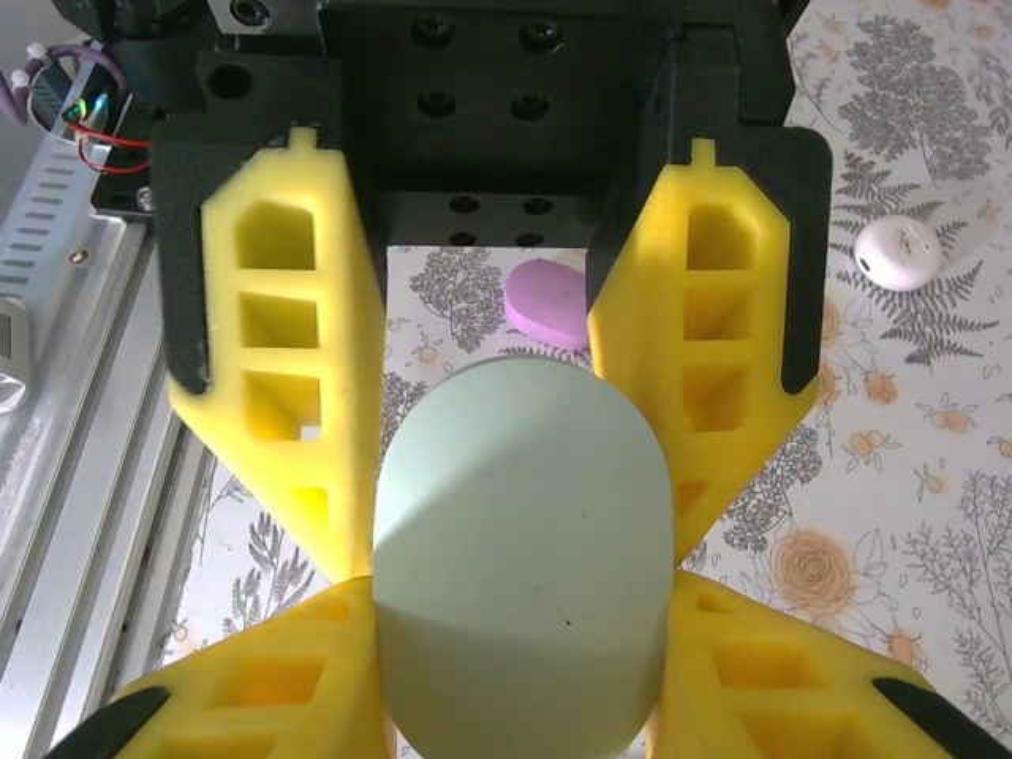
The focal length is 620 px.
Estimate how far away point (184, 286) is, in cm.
8.5
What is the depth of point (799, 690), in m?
0.061
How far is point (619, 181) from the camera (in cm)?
11.6
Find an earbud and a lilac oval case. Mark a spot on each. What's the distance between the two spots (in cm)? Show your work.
Earbud: pixel (897, 252), depth: about 36.2 cm
Lilac oval case: pixel (546, 296), depth: about 33.3 cm
Offset in the image plane: about 21.2 cm
Depth offset = 36.2 - 33.3 = 2.9 cm
Straight-line distance = sqrt(offset in the image plane^2 + depth offset^2) = sqrt(21.2^2 + 2.9^2) = 21.4 cm
